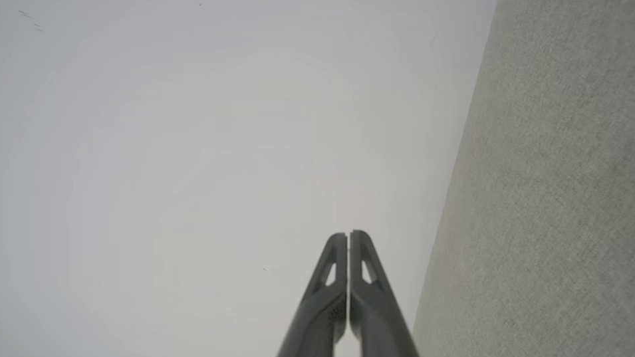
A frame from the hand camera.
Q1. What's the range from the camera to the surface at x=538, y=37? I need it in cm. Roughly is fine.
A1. About 22cm from the camera.

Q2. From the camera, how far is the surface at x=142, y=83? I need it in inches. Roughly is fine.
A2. I'd estimate 21in.

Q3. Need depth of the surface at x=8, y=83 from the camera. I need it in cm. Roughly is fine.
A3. Depth: 53cm.

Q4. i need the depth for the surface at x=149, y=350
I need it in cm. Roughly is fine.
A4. Roughly 84cm.

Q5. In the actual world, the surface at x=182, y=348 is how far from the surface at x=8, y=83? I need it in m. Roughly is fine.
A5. Roughly 0.67m in a straight line.

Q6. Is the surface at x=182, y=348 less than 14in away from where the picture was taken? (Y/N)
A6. N

